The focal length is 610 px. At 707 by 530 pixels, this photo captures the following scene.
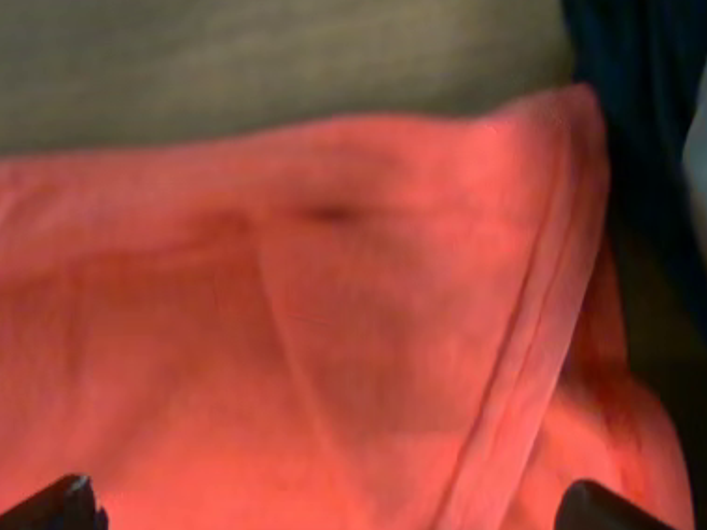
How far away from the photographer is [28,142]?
0.186 m

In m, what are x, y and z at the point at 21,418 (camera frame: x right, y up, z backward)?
(-0.095, -0.044, -0.168)

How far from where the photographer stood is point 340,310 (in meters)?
0.163

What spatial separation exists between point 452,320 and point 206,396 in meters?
0.070

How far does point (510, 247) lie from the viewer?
0.160m

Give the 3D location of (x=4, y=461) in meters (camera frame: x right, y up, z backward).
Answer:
(-0.100, -0.056, -0.166)

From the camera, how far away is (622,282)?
157mm

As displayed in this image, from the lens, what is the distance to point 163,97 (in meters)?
0.183

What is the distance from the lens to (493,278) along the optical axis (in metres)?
0.159

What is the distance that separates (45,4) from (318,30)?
9.2 centimetres

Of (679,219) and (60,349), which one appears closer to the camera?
(679,219)

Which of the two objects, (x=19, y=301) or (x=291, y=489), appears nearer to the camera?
(x=291, y=489)

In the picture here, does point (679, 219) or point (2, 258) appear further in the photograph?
point (2, 258)

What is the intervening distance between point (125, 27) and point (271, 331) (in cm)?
10.9

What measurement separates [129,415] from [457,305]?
9.5 centimetres

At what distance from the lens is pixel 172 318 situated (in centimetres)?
16.9

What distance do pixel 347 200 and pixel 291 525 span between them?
87mm

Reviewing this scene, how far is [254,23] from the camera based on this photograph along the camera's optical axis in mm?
185

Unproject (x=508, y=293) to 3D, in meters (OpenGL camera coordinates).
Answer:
(0.040, -0.008, -0.158)

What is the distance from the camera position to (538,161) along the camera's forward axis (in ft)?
0.535

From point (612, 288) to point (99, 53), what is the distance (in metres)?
0.166
